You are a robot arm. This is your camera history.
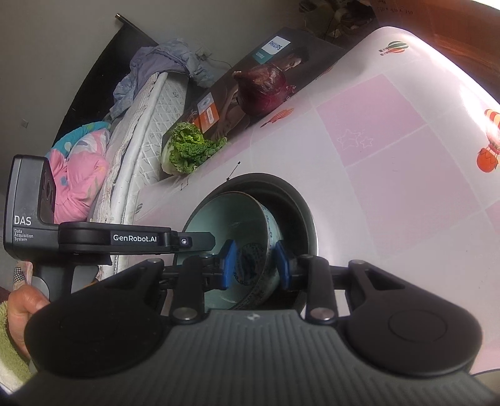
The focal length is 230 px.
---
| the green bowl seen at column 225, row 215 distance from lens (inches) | 8.3 |
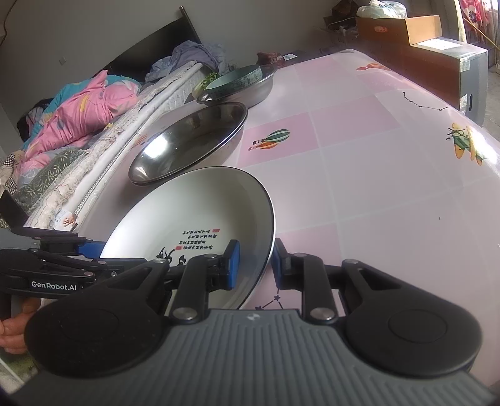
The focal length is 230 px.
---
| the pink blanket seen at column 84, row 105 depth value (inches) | 29.7 |
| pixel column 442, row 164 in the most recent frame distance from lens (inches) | 6.4 |
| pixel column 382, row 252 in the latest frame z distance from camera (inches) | 5.5 |
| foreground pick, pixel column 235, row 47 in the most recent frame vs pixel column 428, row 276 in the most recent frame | pixel column 428, row 276 in the most recent frame |
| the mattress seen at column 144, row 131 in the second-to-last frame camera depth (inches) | 32.0 |
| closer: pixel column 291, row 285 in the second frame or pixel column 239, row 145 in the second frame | pixel column 291, row 285 in the second frame |
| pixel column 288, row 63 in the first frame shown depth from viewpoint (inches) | 18.5 |
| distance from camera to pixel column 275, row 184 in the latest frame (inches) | 9.2 |
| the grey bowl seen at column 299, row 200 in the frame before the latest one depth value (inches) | 7.0 |
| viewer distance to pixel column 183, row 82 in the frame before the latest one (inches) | 52.9 |
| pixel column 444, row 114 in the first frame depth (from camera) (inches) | 6.5 |
